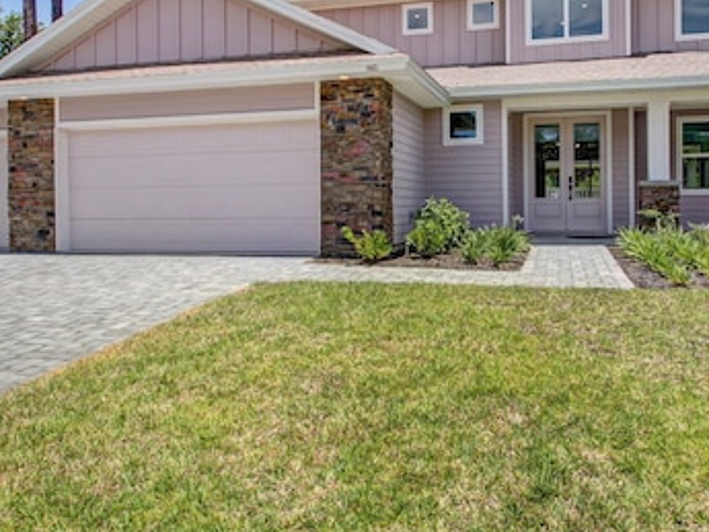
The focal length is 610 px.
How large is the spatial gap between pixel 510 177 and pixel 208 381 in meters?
9.70

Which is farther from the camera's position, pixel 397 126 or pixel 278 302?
pixel 397 126

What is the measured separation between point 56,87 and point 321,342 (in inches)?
324

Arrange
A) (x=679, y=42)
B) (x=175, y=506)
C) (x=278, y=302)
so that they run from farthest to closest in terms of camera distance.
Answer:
1. (x=679, y=42)
2. (x=278, y=302)
3. (x=175, y=506)

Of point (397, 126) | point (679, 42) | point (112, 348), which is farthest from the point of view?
point (679, 42)

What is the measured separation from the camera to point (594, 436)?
10.3 ft

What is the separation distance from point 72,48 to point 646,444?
11602 mm

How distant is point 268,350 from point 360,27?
11.5 meters

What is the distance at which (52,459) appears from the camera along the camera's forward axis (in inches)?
125

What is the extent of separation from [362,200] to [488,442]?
6.58 meters

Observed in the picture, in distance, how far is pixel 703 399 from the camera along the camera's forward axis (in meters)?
3.55

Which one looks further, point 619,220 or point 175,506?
point 619,220

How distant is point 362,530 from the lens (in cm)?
248

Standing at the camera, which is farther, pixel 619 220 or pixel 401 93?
pixel 619 220

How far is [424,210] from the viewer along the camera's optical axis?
10.2 metres

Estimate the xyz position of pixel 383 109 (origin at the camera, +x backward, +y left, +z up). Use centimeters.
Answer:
(-925, -46, 242)

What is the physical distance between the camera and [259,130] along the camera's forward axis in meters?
10.1

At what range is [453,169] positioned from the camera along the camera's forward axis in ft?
38.6

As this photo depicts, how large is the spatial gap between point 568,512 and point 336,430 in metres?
1.26

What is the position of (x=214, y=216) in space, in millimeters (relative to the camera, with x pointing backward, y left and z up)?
(-10558, 2310, 867)

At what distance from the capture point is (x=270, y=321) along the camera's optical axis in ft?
17.9

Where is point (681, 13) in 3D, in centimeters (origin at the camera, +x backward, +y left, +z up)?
(-1201, -695, 536)

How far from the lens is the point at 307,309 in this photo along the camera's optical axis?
19.1 feet
